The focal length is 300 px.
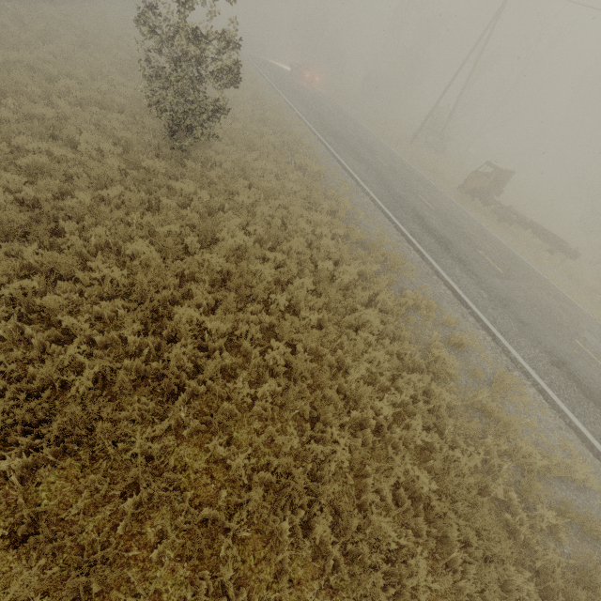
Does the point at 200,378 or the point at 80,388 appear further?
the point at 200,378

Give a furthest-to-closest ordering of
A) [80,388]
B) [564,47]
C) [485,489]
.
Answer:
1. [564,47]
2. [485,489]
3. [80,388]

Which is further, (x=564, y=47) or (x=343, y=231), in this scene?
(x=564, y=47)

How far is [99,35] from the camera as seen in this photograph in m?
18.2

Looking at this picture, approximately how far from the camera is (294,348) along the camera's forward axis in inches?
268

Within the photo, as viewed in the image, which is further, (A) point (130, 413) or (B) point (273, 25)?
(B) point (273, 25)

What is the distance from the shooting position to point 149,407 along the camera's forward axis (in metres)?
4.71

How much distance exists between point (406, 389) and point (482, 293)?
21.1ft

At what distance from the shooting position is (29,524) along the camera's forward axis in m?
3.51

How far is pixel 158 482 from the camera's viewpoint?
13.1 feet

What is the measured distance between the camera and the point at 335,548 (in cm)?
411

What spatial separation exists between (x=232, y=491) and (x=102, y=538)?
64.1 inches

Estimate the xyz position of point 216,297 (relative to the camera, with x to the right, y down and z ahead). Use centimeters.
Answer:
(-193, -8, 690)

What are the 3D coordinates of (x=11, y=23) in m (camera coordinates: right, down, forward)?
(-14.37, -13.81, 14.95)

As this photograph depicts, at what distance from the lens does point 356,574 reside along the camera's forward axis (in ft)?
14.0

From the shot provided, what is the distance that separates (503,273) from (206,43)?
44.7 feet

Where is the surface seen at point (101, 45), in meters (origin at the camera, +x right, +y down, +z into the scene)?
(-11.04, -14.17, 16.70)

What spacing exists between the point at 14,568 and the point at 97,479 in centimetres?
101

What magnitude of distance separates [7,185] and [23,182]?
0.35 metres

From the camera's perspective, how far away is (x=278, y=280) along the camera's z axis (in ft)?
26.7

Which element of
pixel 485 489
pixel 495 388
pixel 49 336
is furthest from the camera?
pixel 495 388
